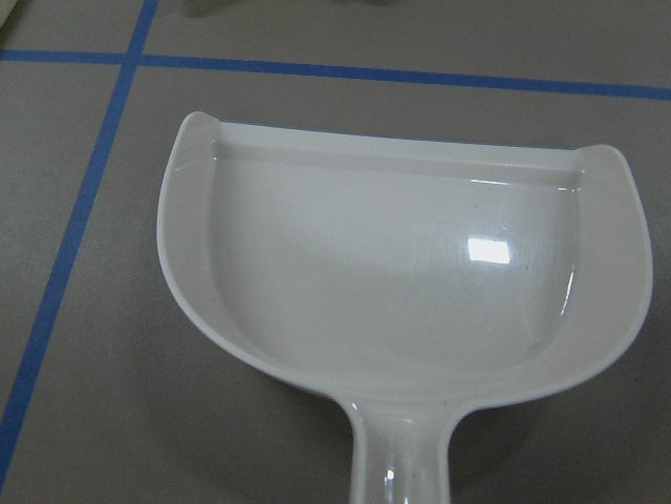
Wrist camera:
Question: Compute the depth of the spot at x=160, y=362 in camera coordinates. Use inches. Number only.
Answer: 9.2

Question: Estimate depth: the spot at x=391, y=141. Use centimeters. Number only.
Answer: 28.9

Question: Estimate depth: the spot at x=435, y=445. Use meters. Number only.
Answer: 0.180

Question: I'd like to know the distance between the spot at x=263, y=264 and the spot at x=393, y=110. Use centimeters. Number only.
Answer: 12.8

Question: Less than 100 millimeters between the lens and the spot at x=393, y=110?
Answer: no

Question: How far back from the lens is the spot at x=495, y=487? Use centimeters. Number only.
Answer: 21.4

